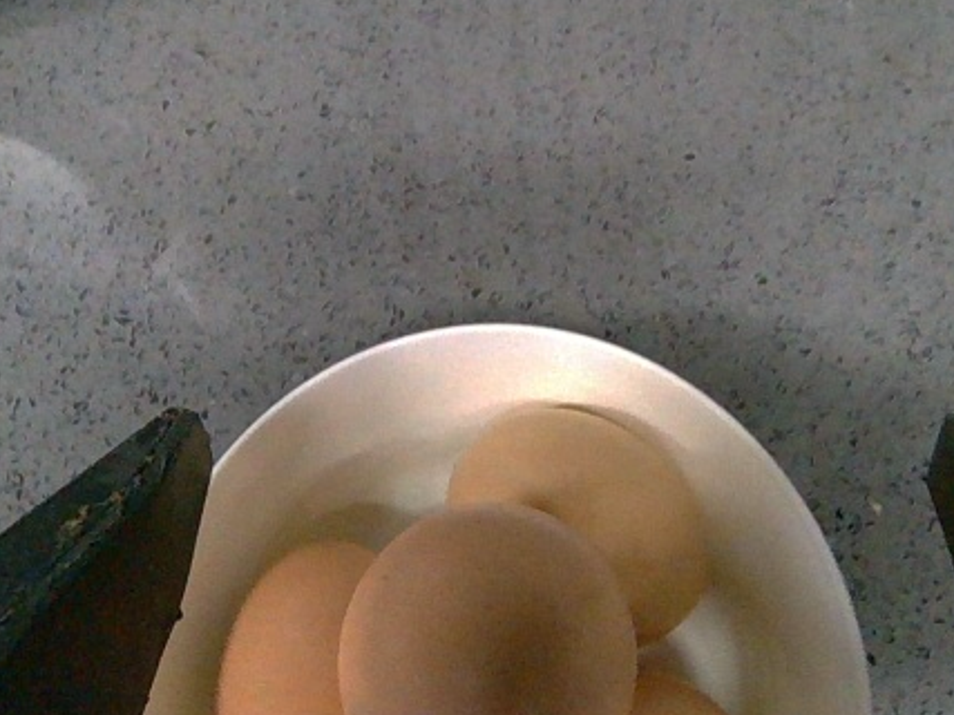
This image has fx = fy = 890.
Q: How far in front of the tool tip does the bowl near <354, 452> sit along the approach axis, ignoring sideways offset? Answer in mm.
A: 57 mm or so.
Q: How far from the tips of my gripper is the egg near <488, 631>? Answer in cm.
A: I'd put it at 3.0 cm.
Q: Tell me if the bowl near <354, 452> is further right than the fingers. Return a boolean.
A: False
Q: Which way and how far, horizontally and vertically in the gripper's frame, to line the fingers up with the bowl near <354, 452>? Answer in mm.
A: Shift 34 mm to the left and 57 mm down.
